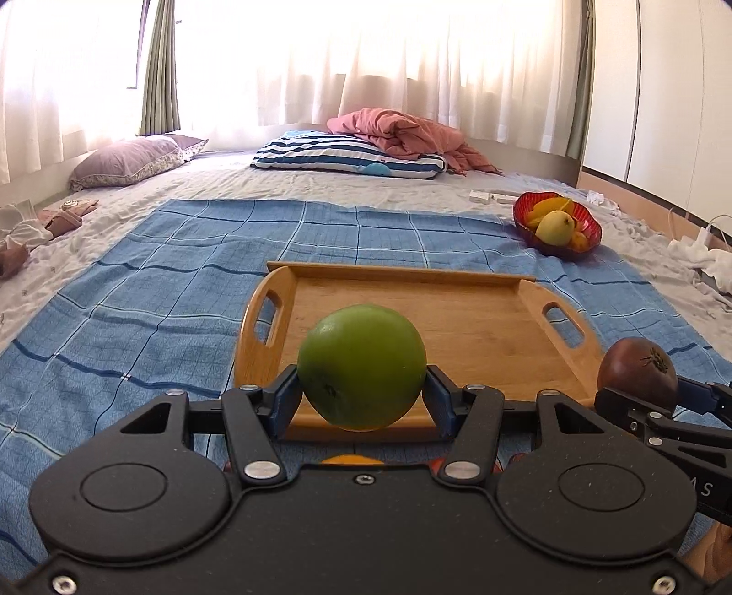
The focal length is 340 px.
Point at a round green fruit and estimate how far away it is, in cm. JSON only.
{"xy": [362, 366], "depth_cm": 12.3}
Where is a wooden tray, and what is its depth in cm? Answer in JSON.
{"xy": [481, 321], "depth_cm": 37.8}
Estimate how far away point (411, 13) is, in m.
1.264
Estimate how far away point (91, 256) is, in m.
0.461
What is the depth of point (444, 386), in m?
0.119
